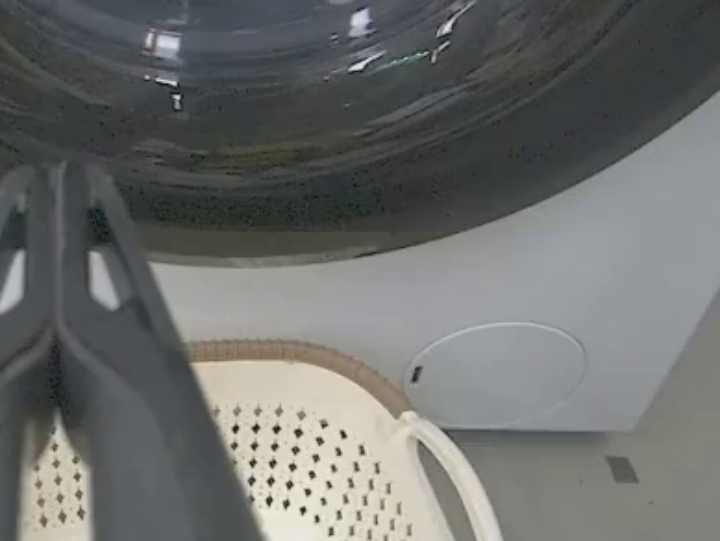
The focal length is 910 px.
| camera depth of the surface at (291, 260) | 48.9 centimetres. |
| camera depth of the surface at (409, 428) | 54.0 centimetres. |
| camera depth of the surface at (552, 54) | 42.9 centimetres. |
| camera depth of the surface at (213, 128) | 44.1 centimetres. |
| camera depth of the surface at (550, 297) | 60.6 centimetres. |
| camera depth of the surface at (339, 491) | 61.0 centimetres. |
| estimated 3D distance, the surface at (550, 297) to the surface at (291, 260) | 18.6 centimetres. |
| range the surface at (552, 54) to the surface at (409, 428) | 21.9 centimetres. |
